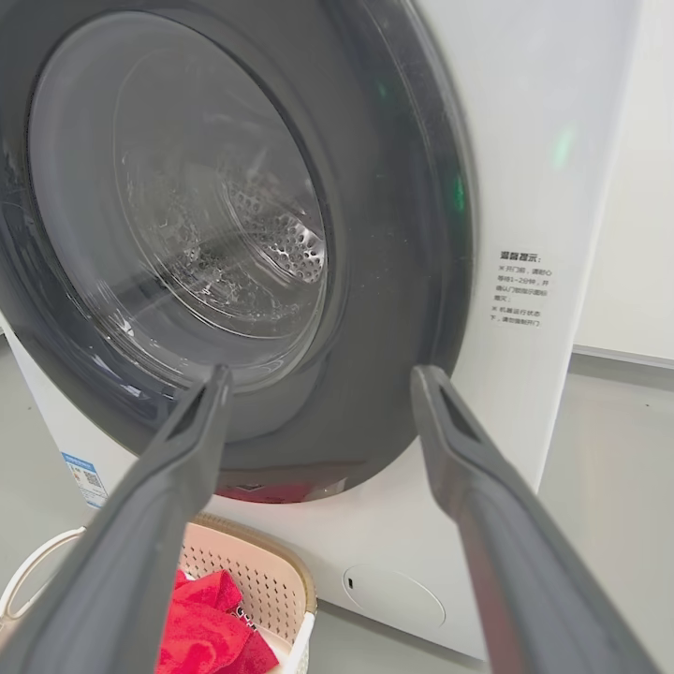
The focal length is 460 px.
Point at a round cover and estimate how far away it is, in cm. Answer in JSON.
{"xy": [392, 597], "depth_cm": 45.9}
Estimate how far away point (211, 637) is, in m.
0.384
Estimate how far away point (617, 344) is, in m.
0.835
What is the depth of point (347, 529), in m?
0.432
